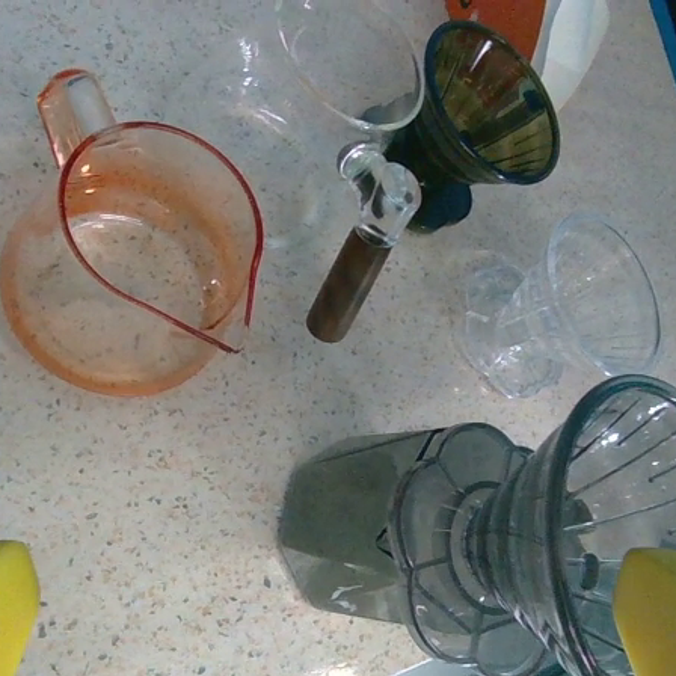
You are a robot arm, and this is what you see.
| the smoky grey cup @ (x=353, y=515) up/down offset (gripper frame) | down 9 cm |
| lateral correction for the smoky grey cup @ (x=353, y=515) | right |
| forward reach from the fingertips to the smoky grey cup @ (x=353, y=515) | 12 cm |
